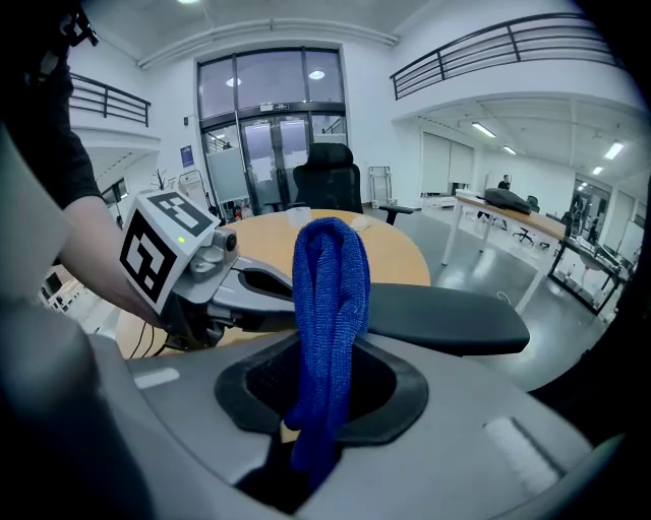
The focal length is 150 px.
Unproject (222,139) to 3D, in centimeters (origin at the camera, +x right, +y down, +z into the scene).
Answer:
(-246.2, -276.6, 277.0)

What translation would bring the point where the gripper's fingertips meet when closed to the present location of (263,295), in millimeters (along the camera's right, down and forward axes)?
(-51, -15, 31)

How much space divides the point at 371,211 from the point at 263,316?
3.827 metres

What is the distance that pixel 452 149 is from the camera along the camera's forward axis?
3.699 metres

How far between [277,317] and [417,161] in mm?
5258

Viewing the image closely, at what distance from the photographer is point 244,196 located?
3526mm

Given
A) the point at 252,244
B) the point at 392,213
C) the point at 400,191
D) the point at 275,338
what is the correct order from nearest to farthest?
the point at 275,338 < the point at 252,244 < the point at 392,213 < the point at 400,191

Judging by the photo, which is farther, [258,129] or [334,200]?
[258,129]

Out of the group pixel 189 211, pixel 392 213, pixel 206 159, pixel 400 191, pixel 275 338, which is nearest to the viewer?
pixel 275 338

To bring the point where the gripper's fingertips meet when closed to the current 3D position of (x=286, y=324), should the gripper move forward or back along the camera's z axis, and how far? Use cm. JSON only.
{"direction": "forward", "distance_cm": 3.3}

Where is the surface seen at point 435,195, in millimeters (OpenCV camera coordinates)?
(3808, -2028, 4421)

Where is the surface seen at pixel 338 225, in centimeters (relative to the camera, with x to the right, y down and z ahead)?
(0.9, -2.0, 10.5)

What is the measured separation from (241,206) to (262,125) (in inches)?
82.37

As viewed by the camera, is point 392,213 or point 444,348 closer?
point 444,348

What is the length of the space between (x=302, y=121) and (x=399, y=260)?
167.04 inches

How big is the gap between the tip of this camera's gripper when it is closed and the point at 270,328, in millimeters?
59

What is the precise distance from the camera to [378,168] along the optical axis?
3605 mm

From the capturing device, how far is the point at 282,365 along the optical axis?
0.068 m

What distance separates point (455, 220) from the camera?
4.149 ft

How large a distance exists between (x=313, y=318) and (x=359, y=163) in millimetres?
4251

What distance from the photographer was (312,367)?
0.078 m

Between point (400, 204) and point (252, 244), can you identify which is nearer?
point (252, 244)

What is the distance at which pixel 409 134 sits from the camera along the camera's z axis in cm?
329.4

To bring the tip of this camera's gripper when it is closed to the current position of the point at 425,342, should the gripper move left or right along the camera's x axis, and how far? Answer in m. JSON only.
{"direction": "right", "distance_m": 0.108}

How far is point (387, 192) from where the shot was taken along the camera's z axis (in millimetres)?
3900

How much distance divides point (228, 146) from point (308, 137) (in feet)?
6.474

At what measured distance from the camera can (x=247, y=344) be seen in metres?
0.071
